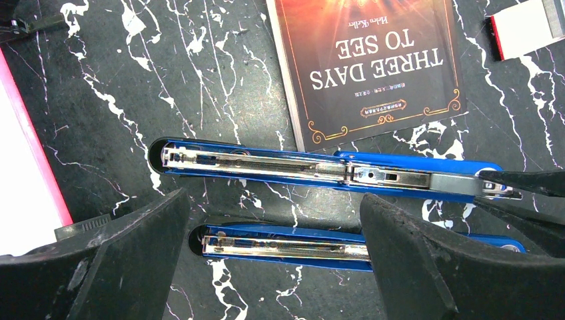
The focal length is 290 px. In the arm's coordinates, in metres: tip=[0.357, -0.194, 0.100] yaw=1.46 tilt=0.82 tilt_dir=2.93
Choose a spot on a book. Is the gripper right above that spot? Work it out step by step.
Book: pixel (376, 80)
Going straight down, the gripper lands at: (264, 181)
Error right in the picture ~ 0.088 m
Error up in the picture ~ 0.077 m
Picture right, in the arm's axes = (cos(yaw), sin(yaw)) = (cos(1.46), sin(1.46)) = (0.111, 0.994)
Picture up, in the arm's axes = (-sin(yaw), cos(yaw)) = (-0.994, 0.111)
Move = error right * picture right + error up * picture up = 0.088 * (0.111, 0.994) + 0.077 * (-0.994, 0.111) = (-0.067, 0.096) m
Goal = tip + move = (0.357, -0.194) + (-0.067, 0.096) = (0.290, -0.098) m
Length of the move = sqrt((-0.067)**2 + 0.096**2) = 0.117 m
Lined up (within 0.02 m)? 0.117 >= 0.02, so no
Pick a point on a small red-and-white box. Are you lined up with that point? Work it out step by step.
Small red-and-white box: pixel (525, 26)
Going straight down, the gripper lands at: (264, 181)
Error right in the picture ~ 0.216 m
Error up in the picture ~ 0.126 m
Picture right, in the arm's axes = (cos(yaw), sin(yaw)) = (cos(1.46), sin(1.46)) = (0.111, 0.994)
Picture up, in the arm's axes = (-sin(yaw), cos(yaw)) = (-0.994, 0.111)
Move = error right * picture right + error up * picture up = 0.216 * (0.111, 0.994) + 0.126 * (-0.994, 0.111) = (-0.101, 0.229) m
Goal = tip + move = (0.357, -0.194) + (-0.101, 0.229) = (0.256, 0.035) m
Length of the move = sqrt((-0.101)**2 + 0.229**2) = 0.250 m
Lined up (within 0.02 m)? 0.250 >= 0.02, so no
